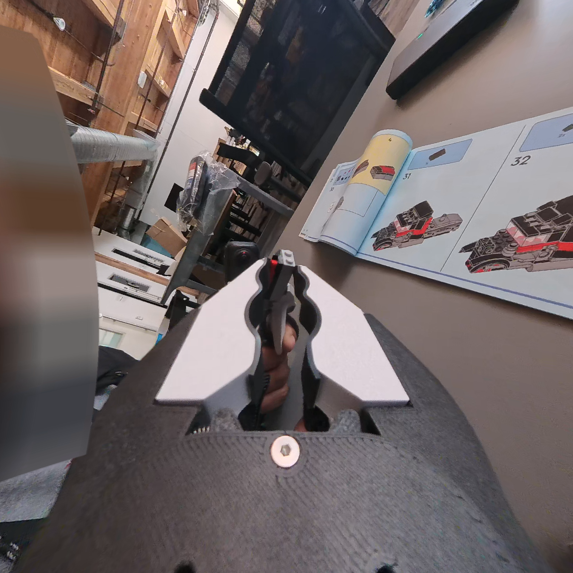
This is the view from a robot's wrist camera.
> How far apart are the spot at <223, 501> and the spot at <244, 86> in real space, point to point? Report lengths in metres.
0.888
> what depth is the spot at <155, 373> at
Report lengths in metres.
0.070
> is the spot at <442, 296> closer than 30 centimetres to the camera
Yes
